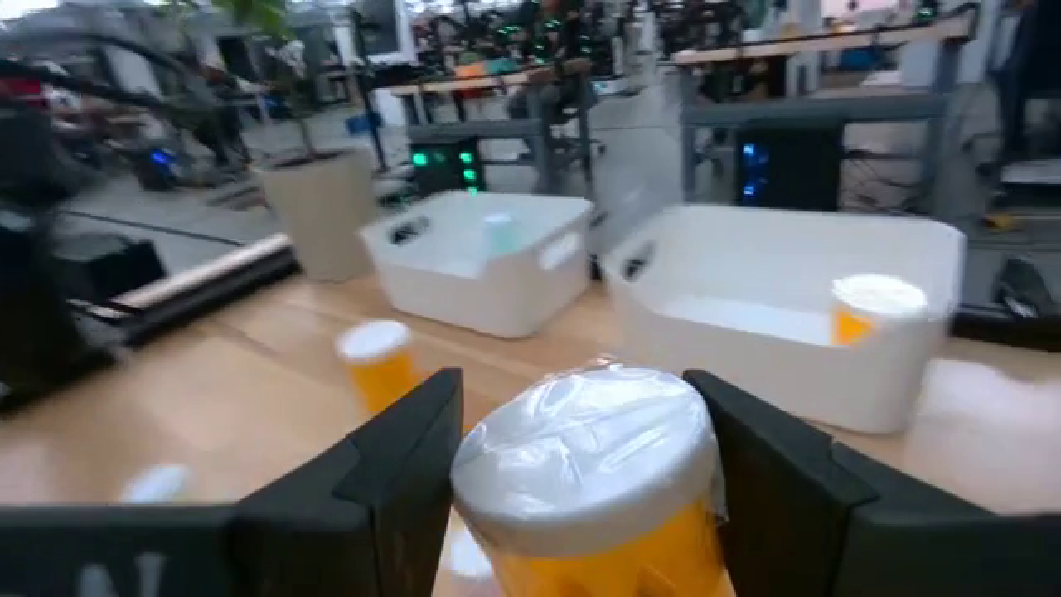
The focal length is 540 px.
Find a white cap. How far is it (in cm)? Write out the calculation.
Location: (586, 445)
Edges: (455, 505), (709, 421)
Apparent size = sqrt((709 - 455)^2 + (505 - 421)^2) = 268 px
True size: about 4.2 cm
Depth = focal length * true size / apparent size = 540 * 4.2 / 268 = 8.5 cm
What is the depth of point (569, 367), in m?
0.423
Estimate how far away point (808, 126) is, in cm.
215.2
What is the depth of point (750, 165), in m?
2.327
